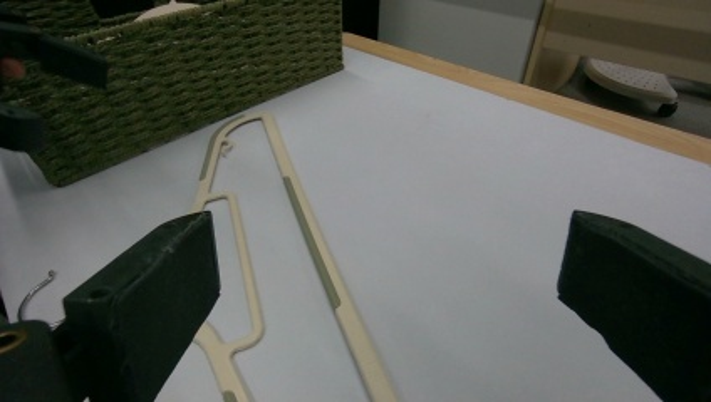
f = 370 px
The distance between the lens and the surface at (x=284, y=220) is 299 mm.
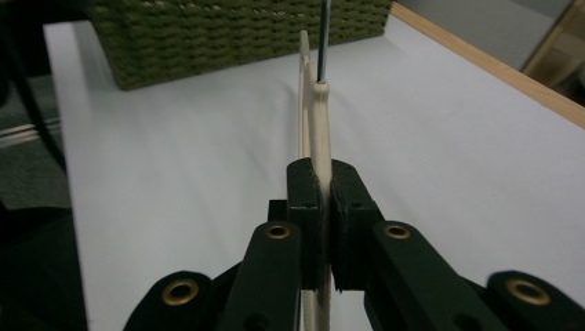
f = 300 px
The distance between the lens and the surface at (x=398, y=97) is 350 mm.
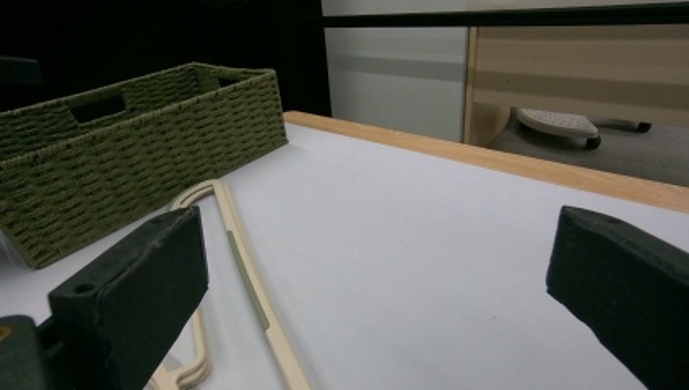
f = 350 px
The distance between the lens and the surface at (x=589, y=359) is 233 mm.
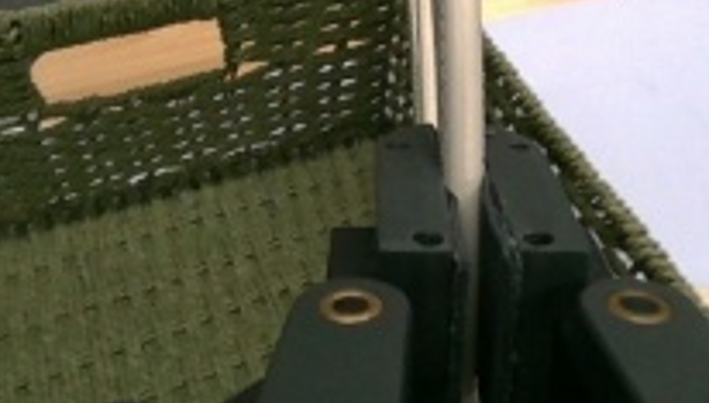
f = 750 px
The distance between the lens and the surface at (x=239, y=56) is 340 mm.
